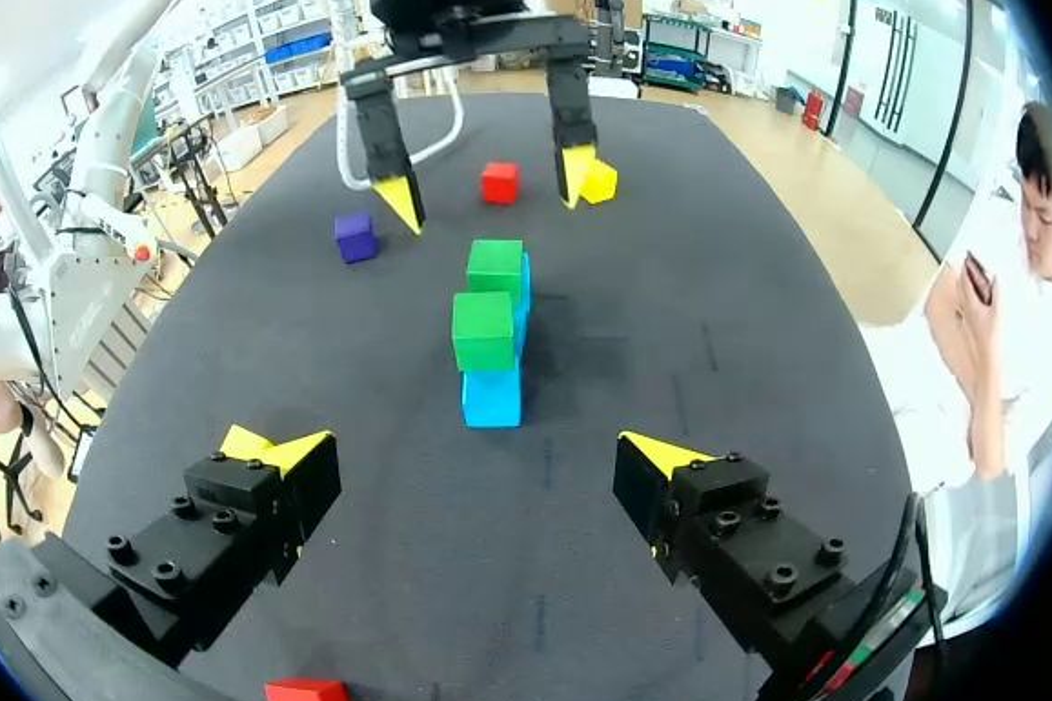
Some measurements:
Operator: is the green cube @ (481,325) thinner than 2.9in across
Robot: Yep.
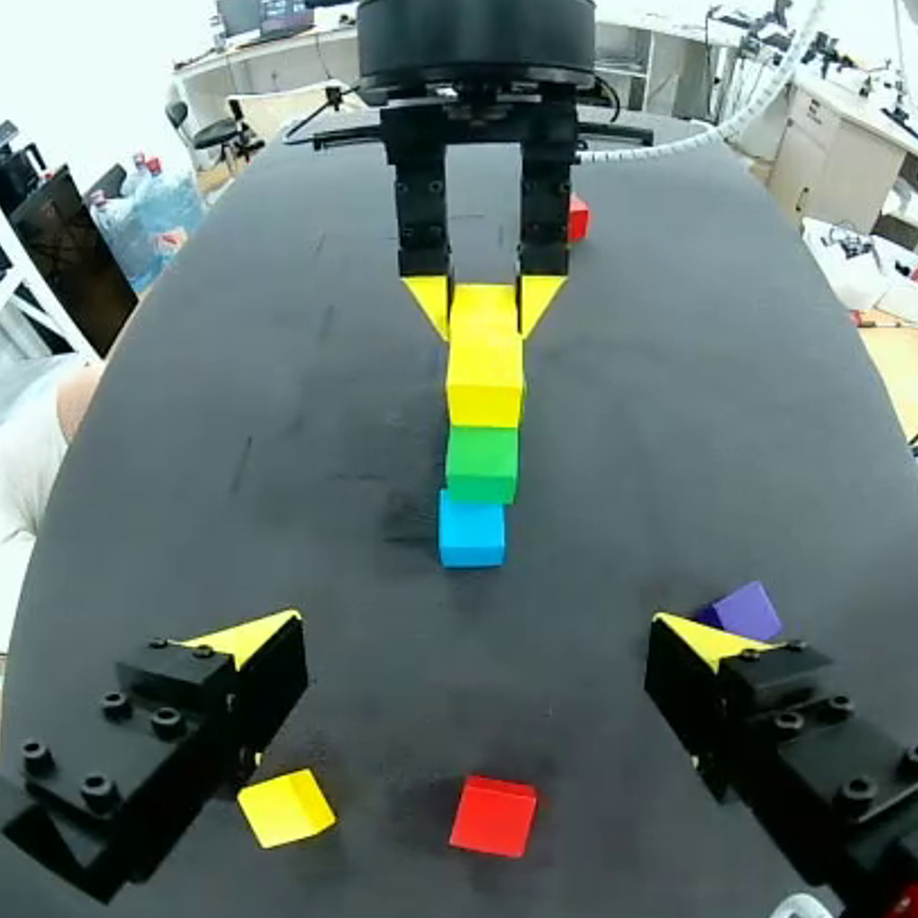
Operator: is the yellow cube @ (485,362) thinner than 0.7in across
Robot: Nope.
